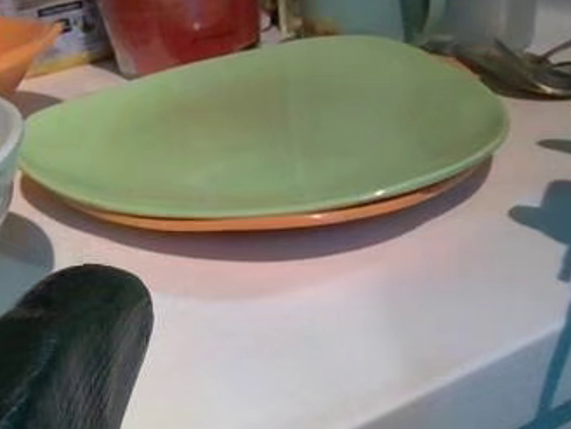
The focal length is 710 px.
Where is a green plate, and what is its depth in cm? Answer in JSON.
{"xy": [226, 117], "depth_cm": 38.3}
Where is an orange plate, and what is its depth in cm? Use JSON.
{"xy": [368, 211], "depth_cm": 25.2}
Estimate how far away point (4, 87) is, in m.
0.35
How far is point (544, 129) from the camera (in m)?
0.36
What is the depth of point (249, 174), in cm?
32.6
